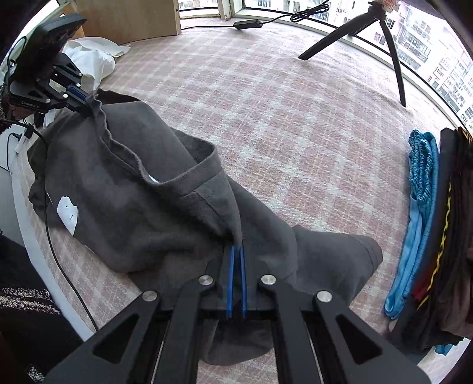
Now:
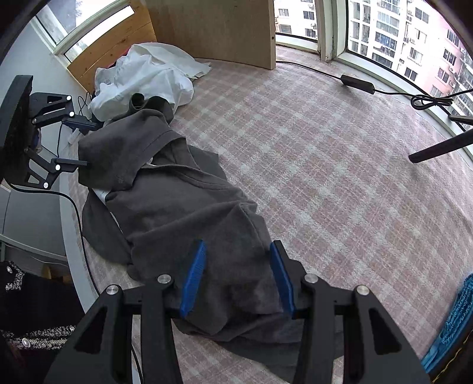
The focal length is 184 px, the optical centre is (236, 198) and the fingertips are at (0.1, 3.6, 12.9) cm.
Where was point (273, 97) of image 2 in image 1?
[176, 50]
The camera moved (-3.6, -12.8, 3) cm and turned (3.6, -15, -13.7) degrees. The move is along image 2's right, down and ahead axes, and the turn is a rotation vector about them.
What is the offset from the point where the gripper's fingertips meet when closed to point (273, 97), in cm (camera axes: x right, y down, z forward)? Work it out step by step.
Match in image 1: (176, 50)
Lens distortion: too large to triangulate
Depth by eye ≈ 27.0 cm
Right of the camera ≈ 6.1 cm
Down from the camera ≈ -16.8 cm
From the fingertips = (right, down, depth) - fingertips = (6.1, -16.8, 27.0) - (0.1, 3.6, 12.9) = (6.0, -20.4, 14.1) cm
Would closing now pinch that exact spot? no
